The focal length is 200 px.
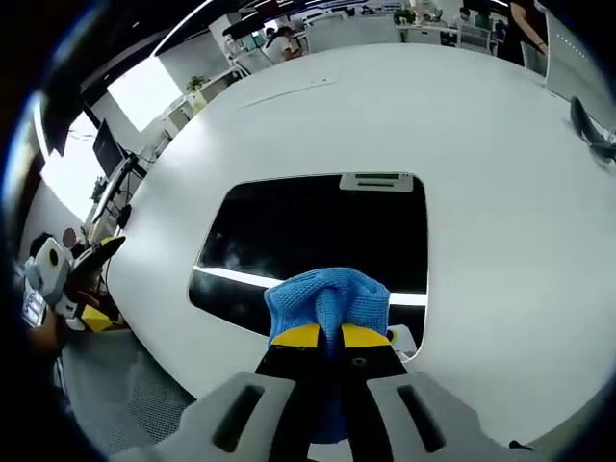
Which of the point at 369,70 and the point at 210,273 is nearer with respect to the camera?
the point at 210,273

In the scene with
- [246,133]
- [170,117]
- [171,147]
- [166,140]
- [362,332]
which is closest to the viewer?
[362,332]

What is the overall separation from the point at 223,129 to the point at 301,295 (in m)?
0.474

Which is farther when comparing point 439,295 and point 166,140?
point 166,140

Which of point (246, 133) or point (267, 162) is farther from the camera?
point (246, 133)

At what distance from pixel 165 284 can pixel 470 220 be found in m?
0.360

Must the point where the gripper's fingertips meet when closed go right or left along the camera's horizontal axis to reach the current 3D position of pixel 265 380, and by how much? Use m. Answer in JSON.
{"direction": "left", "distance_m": 0.030}

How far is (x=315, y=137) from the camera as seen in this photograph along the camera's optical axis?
0.256 metres

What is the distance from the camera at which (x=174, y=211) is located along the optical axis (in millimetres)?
294

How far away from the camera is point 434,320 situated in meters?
0.114

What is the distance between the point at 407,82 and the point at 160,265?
1.811ft

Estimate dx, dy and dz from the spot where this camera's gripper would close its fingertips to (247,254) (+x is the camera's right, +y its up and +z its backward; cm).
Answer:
(-7.8, 3.6, -5.8)

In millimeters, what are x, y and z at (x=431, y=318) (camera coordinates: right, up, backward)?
(78, -58, -115)

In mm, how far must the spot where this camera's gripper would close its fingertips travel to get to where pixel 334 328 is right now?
28

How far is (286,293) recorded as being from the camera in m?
0.112

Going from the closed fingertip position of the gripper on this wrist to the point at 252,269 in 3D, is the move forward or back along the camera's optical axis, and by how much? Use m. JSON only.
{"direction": "forward", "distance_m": 0.048}

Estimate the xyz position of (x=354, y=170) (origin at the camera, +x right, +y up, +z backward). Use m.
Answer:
(0.038, 0.066, -0.201)

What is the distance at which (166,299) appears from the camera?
20.2cm

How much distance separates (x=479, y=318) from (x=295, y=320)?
0.133 metres

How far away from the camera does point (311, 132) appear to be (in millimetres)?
266

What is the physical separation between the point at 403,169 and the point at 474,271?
0.119 m

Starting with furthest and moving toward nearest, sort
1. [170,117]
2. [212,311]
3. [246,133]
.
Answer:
[170,117] > [246,133] > [212,311]

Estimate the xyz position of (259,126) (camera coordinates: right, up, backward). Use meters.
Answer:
(-0.113, 0.207, -0.338)

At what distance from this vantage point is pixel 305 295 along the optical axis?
0.110 metres

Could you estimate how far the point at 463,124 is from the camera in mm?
193

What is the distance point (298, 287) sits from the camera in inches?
4.40

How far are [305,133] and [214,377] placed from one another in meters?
0.323
